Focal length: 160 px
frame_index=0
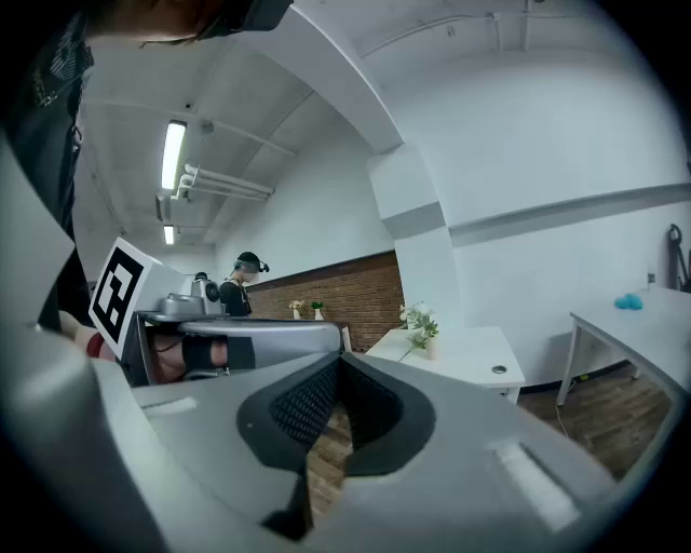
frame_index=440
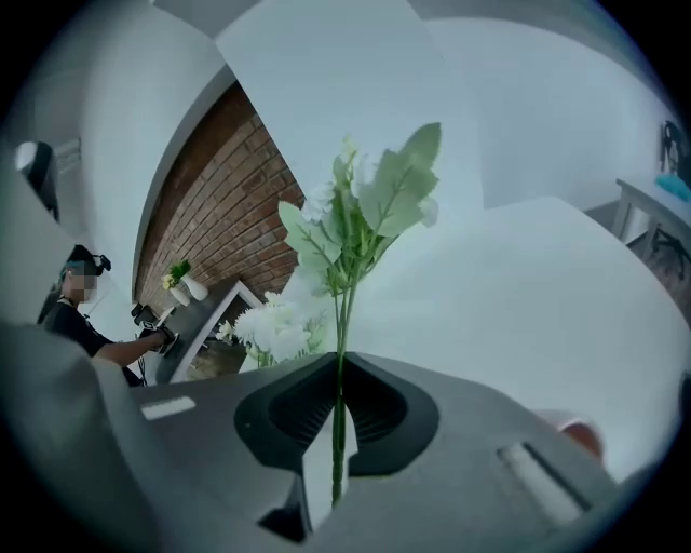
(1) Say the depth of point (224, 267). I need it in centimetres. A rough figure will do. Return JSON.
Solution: {"answer_cm": 87}
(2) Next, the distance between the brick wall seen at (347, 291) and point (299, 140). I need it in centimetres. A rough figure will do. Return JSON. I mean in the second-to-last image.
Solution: {"answer_cm": 199}
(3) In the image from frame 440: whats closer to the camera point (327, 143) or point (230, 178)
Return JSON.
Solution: {"answer": "point (327, 143)"}
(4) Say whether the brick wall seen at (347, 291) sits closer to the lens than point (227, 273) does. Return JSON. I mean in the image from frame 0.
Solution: {"answer": true}
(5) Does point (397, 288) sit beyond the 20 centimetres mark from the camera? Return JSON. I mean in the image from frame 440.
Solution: {"answer": true}
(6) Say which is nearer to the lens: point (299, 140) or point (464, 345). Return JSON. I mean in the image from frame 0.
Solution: {"answer": "point (464, 345)"}
